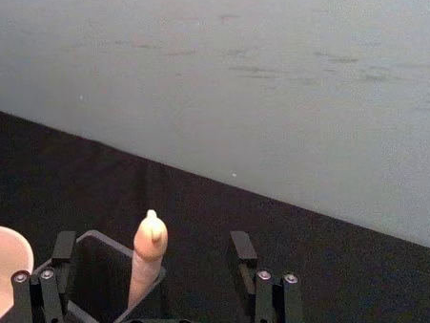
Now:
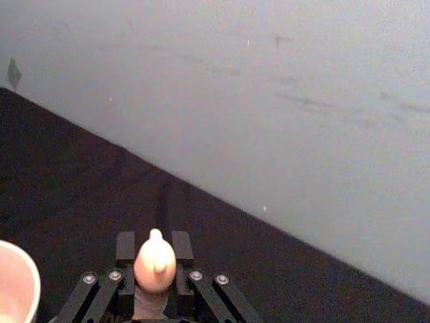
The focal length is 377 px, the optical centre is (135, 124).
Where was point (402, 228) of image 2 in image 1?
[350, 169]
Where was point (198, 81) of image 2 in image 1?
[159, 67]
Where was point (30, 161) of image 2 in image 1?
[10, 164]
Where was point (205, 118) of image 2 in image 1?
[170, 100]
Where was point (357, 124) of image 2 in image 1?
[299, 83]
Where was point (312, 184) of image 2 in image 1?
[271, 144]
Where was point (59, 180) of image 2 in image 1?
[41, 177]
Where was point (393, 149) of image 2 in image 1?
[332, 100]
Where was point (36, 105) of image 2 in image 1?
[10, 115]
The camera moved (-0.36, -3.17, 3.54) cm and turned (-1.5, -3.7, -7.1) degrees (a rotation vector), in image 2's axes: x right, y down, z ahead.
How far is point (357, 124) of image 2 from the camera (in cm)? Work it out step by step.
Same point in image 1: (299, 83)
Lens distortion: small
With the camera's turn undone = (299, 83) rotated by (1.5, 3.7, 7.1) degrees = (334, 94)
Parallax in y = 94 - 124 = -30 px
Pixels from centre = 94 - 124 = -30 px
Depth = (focal length · move down - pixels from centre · move ahead) / parallax = (377 · (-3.17) - (-30) · 3.54) / (-30) = (-1195.09 - (-106.2)) / (-30) = -1088.89 / (-30) = 36.3 cm
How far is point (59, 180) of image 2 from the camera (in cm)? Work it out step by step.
Same point in image 1: (41, 177)
Lens distortion: small
With the camera's turn undone = (41, 177) rotated by (1.5, 3.7, 7.1) degrees = (62, 156)
Parallax in y = 156 - 180 = -24 px
Pixels from centre = 156 - 124 = 32 px
Depth = (focal length · move down - pixels from centre · move ahead) / parallax = (377 · (-3.17) - 32 · 3.54) / (-24) = (-1195.09 - 113.28) / (-24) = -1308.37 / (-24) = 54.5 cm
